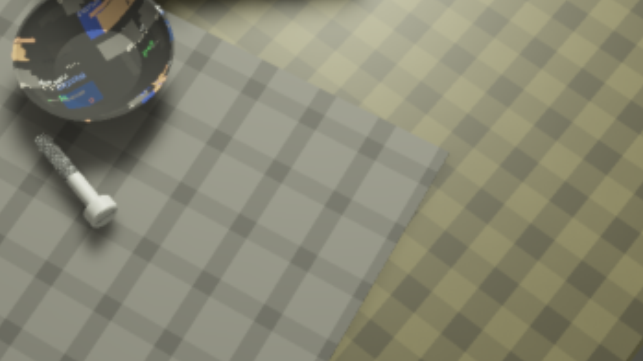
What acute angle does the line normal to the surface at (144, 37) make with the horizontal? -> around 48 degrees
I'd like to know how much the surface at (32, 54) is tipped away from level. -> around 47 degrees
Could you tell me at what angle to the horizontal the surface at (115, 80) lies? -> around 0 degrees
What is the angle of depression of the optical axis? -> around 65 degrees
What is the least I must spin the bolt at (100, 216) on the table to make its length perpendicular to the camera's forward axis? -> around 50 degrees
